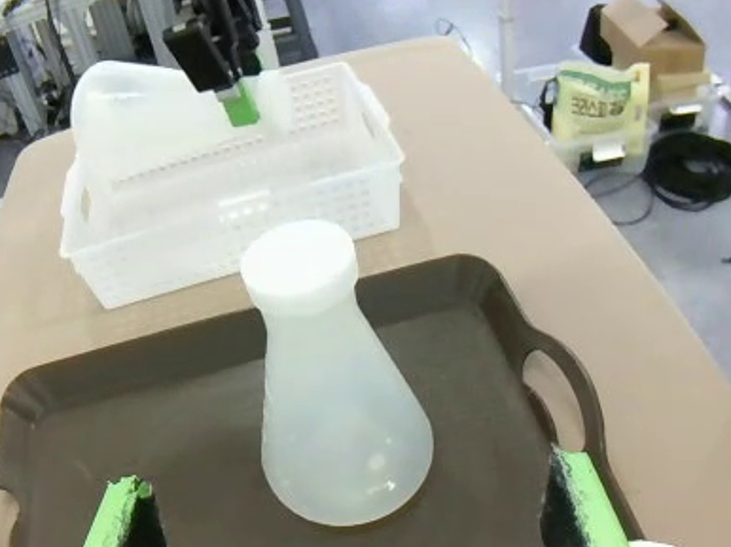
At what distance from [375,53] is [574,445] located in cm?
61.2

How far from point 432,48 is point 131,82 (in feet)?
1.424

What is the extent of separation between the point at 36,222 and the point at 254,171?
0.818 ft

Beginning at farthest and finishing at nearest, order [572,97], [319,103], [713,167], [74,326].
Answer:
[713,167]
[572,97]
[319,103]
[74,326]

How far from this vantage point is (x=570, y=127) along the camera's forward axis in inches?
74.31

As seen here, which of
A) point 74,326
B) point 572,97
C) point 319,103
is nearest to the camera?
point 74,326

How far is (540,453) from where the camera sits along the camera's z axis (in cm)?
40.3

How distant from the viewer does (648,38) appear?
6.450ft

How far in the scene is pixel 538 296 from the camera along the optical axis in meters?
0.508

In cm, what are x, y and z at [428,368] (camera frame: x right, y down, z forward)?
(4.4, 6.4, 46.6)

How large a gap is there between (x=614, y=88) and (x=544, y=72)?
450 millimetres

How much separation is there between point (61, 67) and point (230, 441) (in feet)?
7.641

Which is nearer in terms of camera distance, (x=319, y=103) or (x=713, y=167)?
(x=319, y=103)

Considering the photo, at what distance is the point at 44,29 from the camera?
2156 millimetres

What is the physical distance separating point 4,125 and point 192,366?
2.900m

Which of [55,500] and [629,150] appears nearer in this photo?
[55,500]

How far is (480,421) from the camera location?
0.428 meters

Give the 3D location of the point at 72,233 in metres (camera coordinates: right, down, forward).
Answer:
(-0.243, -0.036, 0.539)

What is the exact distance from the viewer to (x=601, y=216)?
568 mm

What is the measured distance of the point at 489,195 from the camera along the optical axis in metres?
0.607

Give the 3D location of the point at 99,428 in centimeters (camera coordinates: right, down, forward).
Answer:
(-19.3, 11.1, 46.4)

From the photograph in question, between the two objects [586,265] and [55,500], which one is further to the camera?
[586,265]

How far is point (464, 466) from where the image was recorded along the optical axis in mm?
404
